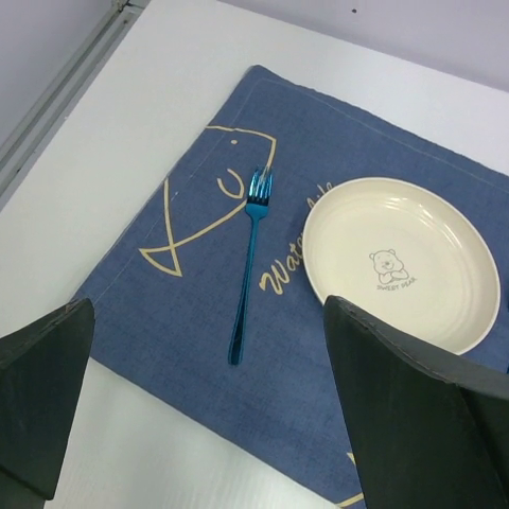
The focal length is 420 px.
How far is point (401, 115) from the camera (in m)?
0.53
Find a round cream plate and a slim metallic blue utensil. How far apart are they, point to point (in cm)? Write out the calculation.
Round cream plate: pixel (388, 248), depth ≈ 43.2 cm
Slim metallic blue utensil: pixel (261, 180), depth ≈ 45.7 cm
Difference across the image ≈ 15.0 cm
Depth difference = 45.7 - 43.2 = 2.5 cm
Total distance = √(difference across the image² + depth difference²) = √(15.0² + 2.5²) = 15.2 cm
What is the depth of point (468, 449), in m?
0.07
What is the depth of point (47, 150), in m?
0.46
